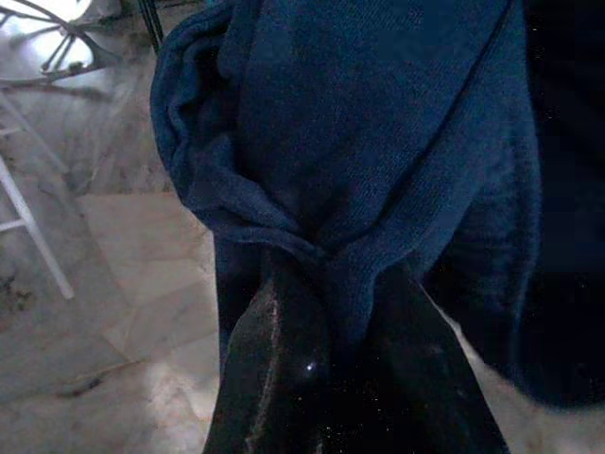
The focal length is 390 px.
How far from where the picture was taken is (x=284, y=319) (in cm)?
6.0

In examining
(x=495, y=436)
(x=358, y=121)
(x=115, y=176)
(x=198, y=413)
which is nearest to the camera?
(x=495, y=436)

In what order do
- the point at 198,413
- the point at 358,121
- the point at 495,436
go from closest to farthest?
the point at 495,436, the point at 358,121, the point at 198,413

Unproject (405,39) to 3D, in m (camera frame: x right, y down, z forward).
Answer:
(0.018, -0.034, 0.070)

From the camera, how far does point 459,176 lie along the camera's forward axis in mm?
71

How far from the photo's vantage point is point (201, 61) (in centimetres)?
10.0

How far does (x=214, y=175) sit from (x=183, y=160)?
22mm

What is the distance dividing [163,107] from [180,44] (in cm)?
1.7

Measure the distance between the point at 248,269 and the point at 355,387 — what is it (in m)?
0.043

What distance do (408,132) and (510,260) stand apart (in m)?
0.056

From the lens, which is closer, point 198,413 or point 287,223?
point 287,223

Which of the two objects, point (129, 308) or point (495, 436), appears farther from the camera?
point (129, 308)

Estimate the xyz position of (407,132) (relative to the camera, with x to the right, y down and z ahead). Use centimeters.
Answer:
(1.9, -1.7, 7.0)

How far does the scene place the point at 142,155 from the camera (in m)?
1.062

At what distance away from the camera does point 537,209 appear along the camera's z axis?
0.097 m

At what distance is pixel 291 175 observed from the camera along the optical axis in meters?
0.081

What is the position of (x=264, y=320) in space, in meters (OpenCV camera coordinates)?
(-0.007, 0.015, 0.061)

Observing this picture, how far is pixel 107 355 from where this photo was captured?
750 millimetres

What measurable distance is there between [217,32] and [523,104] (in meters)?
0.075

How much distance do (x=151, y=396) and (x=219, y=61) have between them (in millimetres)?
757

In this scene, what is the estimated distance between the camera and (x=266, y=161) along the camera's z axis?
8.5 cm

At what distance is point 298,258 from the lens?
7.4 centimetres

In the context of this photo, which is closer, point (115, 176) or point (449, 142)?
point (449, 142)
